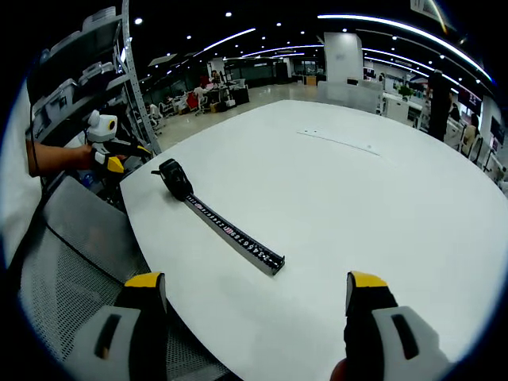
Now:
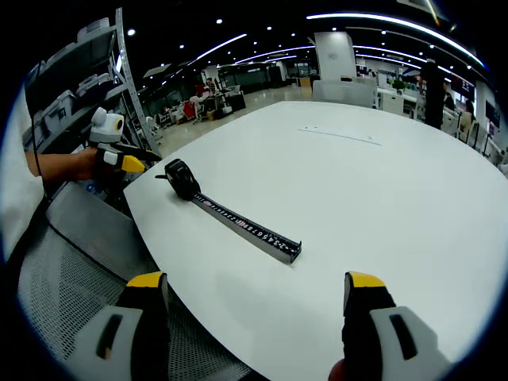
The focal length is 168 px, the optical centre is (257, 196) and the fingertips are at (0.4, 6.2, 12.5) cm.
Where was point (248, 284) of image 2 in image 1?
[231, 292]
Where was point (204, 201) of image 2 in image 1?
[195, 203]
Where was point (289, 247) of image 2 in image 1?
[272, 260]
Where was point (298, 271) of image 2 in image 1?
[281, 282]
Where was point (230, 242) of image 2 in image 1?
[218, 249]
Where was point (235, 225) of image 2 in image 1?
[223, 231]
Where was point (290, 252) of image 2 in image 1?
[272, 265]
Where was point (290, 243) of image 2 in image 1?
[274, 256]
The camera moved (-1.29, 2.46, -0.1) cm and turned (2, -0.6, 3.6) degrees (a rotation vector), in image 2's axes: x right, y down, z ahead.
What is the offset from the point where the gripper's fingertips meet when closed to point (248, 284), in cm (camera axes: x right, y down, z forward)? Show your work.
Match in image 1: (231, 292)
Lens distortion: too large to triangulate
Estimated depth ≈ 19.3 cm
Right of the camera ≈ -1.2 cm
Down from the camera ≈ 11.2 cm
Offset = (right, down, depth) - fingertips = (-1.2, 11.2, 19.3) - (0.4, 6.2, 12.5) = (-1.6, 5.0, 6.8) cm
Between the fingers? no
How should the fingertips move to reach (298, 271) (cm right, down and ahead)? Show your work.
Match in image 1: (281, 282)
Lens distortion: too large to triangulate
Estimated depth ≈ 19.4 cm
Right of the camera ≈ 5.3 cm
Down from the camera ≈ 9.5 cm
Offset = (right, down, depth) - fingertips = (5.3, 9.5, 19.4) - (0.4, 6.2, 12.5) = (4.9, 3.3, 6.9) cm
Between the fingers? no
